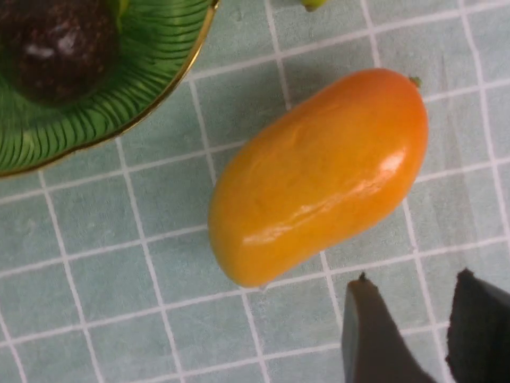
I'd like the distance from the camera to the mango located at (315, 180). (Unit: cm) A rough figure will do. 21
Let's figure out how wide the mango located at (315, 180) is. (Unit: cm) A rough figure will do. 6
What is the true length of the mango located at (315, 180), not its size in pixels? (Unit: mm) 116
